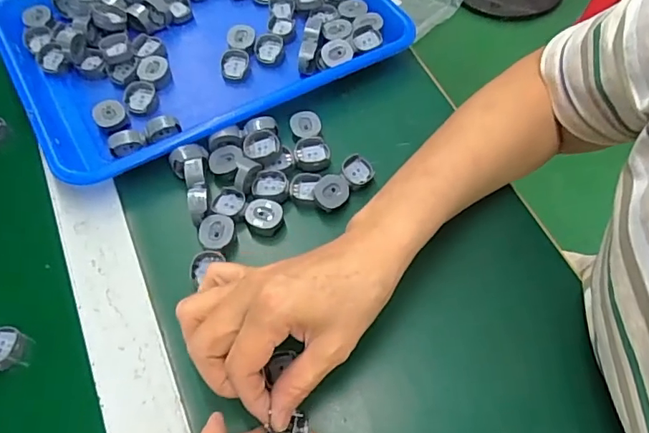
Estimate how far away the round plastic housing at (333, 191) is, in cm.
40.0
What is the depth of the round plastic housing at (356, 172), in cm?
41.5
